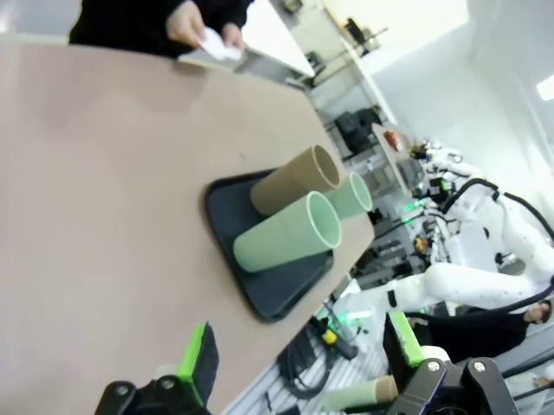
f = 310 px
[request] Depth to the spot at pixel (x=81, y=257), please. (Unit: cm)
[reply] Its depth is about 30.8 cm.
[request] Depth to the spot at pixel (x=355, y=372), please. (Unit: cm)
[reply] Its depth is about 92.2 cm.
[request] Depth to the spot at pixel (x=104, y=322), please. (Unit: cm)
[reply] Its depth is about 30.0 cm.
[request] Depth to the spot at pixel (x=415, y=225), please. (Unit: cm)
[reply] Its depth is about 217.9 cm.
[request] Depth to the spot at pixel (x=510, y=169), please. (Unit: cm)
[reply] Its depth is about 349.3 cm.
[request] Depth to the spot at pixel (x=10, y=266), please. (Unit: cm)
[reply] Its depth is about 23.5 cm.
